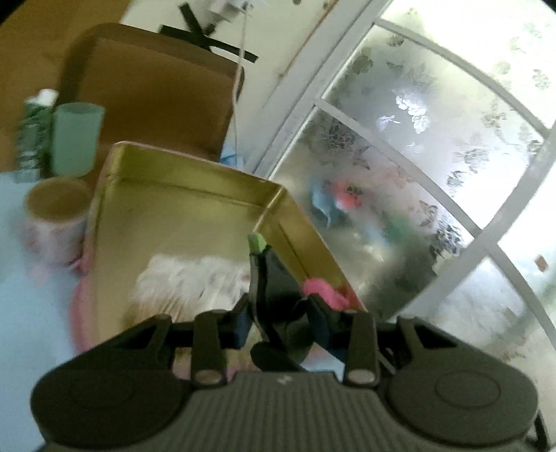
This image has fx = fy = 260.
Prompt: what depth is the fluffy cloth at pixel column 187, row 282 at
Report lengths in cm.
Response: 23.8 centimetres

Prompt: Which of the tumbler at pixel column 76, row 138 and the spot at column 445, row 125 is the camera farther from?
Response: The spot at column 445, row 125

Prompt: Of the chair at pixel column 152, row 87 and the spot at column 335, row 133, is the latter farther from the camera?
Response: Yes

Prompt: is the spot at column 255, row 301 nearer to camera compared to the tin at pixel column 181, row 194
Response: Yes

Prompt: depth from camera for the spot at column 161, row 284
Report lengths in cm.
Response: 22.1 centimetres

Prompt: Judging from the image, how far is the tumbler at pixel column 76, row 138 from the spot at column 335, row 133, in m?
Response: 0.510 metres

